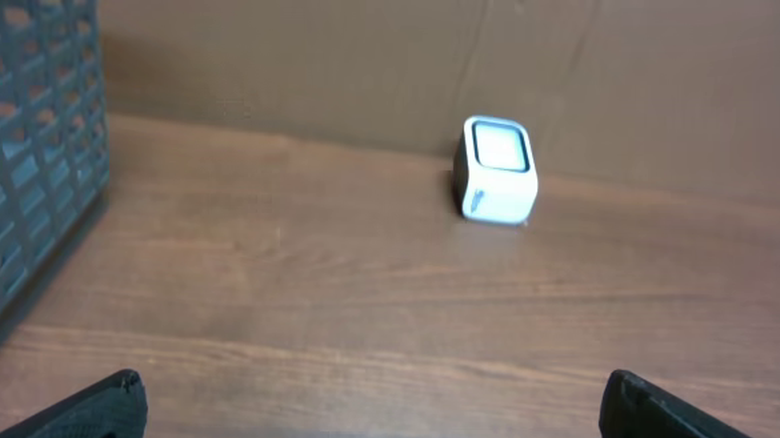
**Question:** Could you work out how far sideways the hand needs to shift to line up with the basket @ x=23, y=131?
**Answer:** left 0.232 m

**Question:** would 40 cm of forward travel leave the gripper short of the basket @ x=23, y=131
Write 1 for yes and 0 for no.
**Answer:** 0

